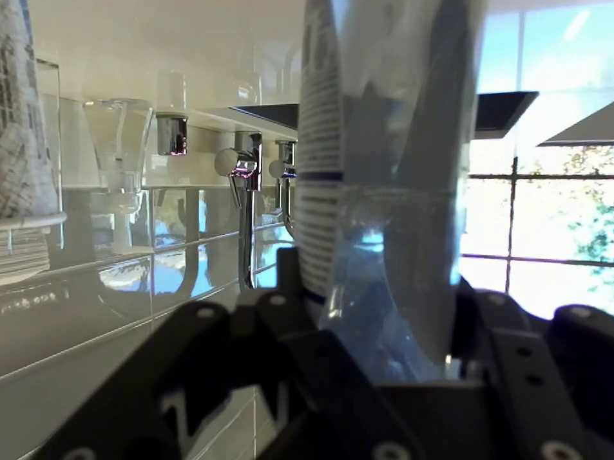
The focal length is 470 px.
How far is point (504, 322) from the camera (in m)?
0.115
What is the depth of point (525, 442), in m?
0.071
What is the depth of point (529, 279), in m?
4.595
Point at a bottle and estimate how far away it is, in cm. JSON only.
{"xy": [388, 46], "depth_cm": 12.0}
